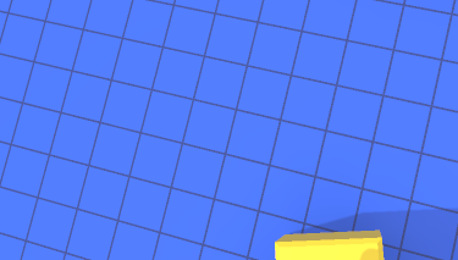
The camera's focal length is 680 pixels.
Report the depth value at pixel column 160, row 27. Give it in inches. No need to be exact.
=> 7
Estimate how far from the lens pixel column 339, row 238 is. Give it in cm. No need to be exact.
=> 15
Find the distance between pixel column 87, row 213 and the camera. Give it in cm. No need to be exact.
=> 18
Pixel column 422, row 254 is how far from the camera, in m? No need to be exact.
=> 0.17
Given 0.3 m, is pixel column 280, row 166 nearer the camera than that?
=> yes
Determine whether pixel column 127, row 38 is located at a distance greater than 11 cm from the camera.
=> yes
